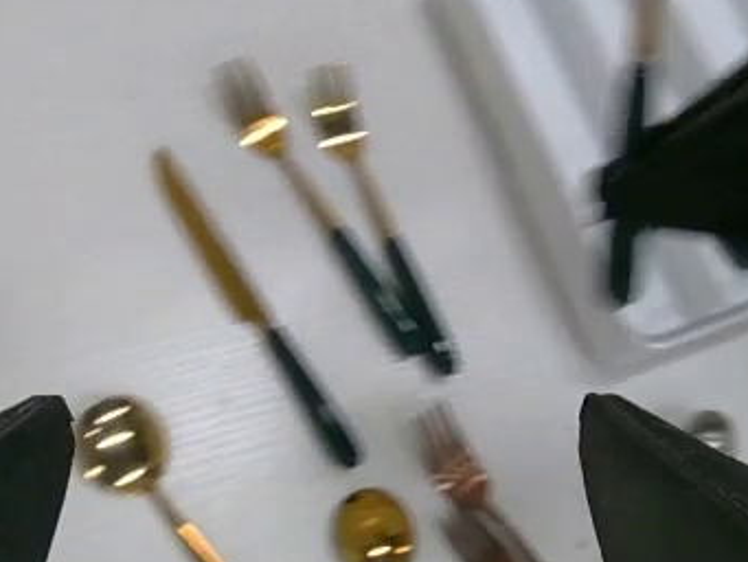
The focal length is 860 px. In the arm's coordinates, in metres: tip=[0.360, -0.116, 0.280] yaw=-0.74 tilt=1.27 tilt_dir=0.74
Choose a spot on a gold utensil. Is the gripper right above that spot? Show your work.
Gold utensil: pixel (461, 477)
Where the gripper would land: (168, 557)
Gap right in the picture ≈ 0.149 m
Gap up in the picture ≈ 0.045 m
Picture right, in the arm's axes = (cos(yaw), sin(yaw)) = (cos(-0.74), sin(-0.74)) = (0.738, -0.674)
Picture up, in the arm's axes = (-sin(yaw), cos(yaw)) = (0.674, 0.738)
Move = gap right × picture right + gap up × picture up = 0.149 × (0.738, -0.674) + 0.045 × (0.674, 0.738) = (0.140, -0.067) m
New position = tip + move = (0.360, -0.116) + (0.140, -0.067) = (0.500, -0.183) m
Distance to move = √(0.140² + (-0.067)²) = 0.155 m
Lined up (within 0.02 m)? 0.155 ≥ 0.02, so no
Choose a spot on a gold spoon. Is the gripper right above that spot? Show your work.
Gold spoon: pixel (119, 429)
Where the gripper would land: (168, 557)
Gap right in the picture ≈ -0.028 m
Gap up in the picture ≈ 0.057 m
Picture right, in the arm's axes = (cos(yaw), sin(yaw)) = (cos(-0.74), sin(-0.74)) = (0.738, -0.674)
Picture up, in the arm's axes = (-sin(yaw), cos(yaw)) = (0.674, 0.738)
Move = gap right × picture right + gap up × picture up = -0.028 × (0.738, -0.674) + 0.057 × (0.674, 0.738) = (0.018, 0.061) m
New position = tip + move = (0.360, -0.116) + (0.018, 0.061) = (0.378, -0.055) m
Distance to move = √(0.018² + 0.061²) = 0.064 m
Lined up (within 0.02 m)? 0.064 ≥ 0.02, so no
